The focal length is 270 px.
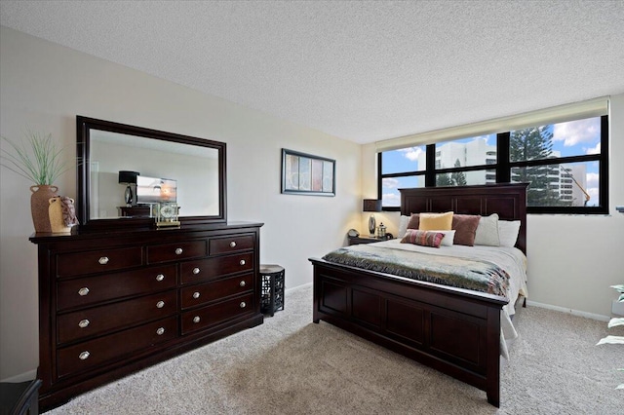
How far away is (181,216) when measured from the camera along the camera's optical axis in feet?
8.75

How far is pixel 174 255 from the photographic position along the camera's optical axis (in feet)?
7.20

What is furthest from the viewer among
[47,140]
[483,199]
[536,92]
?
[483,199]

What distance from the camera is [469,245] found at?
3.35 m

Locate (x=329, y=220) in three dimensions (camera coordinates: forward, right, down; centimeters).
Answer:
(449, 28, 22)

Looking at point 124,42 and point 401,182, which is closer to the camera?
point 124,42

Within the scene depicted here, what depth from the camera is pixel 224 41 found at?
2002mm

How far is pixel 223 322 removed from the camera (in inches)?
98.9

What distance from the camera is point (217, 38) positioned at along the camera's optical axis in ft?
6.46

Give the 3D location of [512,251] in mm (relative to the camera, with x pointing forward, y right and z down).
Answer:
(3068, 2276, 504)

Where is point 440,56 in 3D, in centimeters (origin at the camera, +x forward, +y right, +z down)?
(218, 103, -122)

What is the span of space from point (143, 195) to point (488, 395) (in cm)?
299

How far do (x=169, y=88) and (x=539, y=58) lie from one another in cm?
327

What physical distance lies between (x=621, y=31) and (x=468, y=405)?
2692 millimetres

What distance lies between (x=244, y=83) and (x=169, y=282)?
1.96 m

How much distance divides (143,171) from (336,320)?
89.6 inches

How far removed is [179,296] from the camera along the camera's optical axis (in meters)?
2.23

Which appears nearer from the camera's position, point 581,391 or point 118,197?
point 581,391

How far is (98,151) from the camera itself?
86.9 inches

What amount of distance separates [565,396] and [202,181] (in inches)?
131

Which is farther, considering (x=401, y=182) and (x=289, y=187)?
(x=401, y=182)

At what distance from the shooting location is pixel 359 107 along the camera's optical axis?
329 cm

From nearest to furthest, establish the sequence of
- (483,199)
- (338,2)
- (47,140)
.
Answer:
(338,2) < (47,140) < (483,199)
